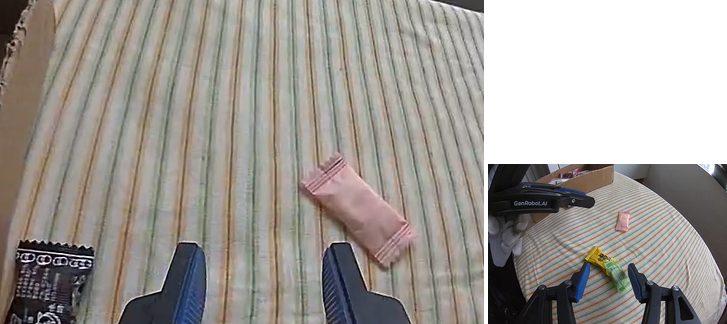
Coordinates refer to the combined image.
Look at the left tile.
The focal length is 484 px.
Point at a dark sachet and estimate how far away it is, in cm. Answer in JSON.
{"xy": [46, 306], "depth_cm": 13.4}
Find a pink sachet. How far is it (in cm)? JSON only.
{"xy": [356, 212], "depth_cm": 18.7}
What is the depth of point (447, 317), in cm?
16.9
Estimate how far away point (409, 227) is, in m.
0.19
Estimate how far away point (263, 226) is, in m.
0.18
